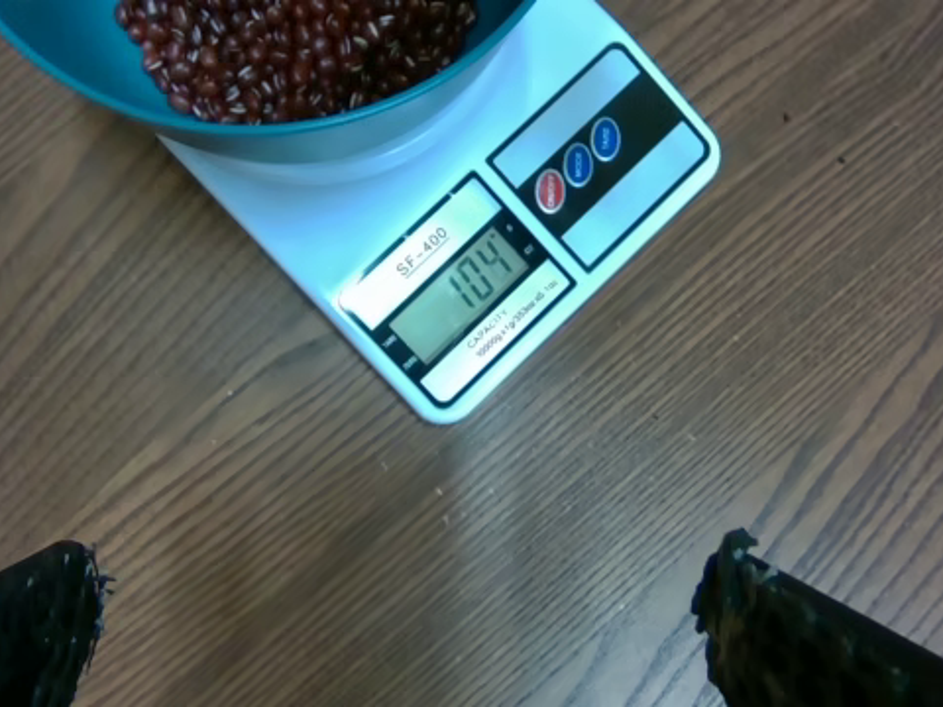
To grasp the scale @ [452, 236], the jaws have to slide right.
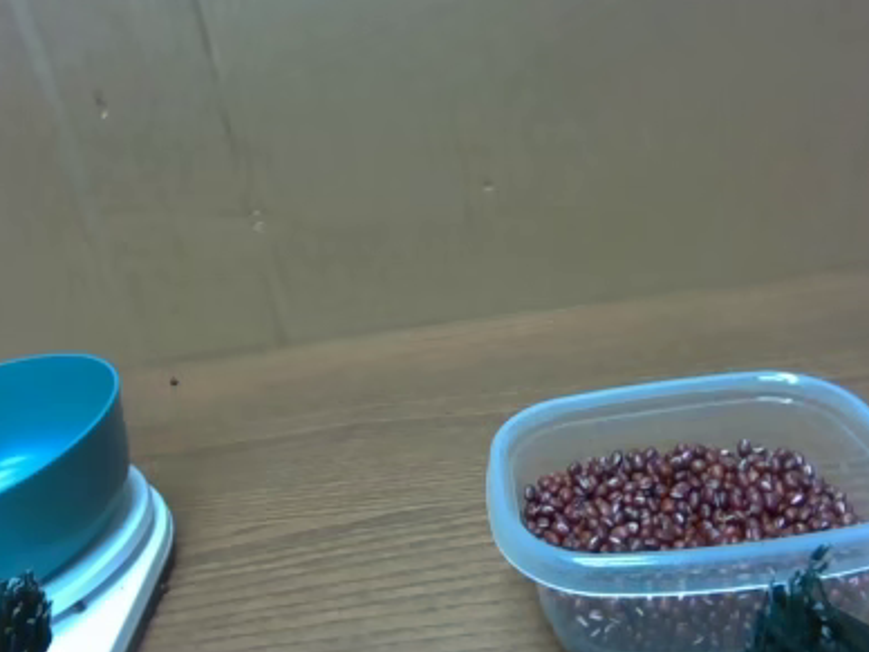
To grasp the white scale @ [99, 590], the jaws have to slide left.
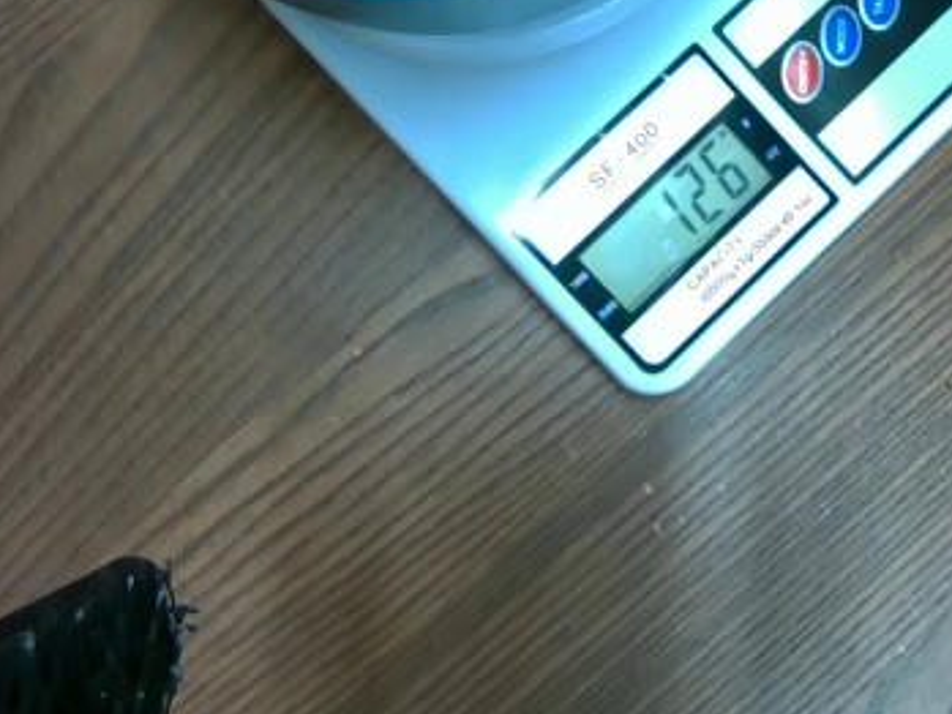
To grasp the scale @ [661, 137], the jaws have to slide right.
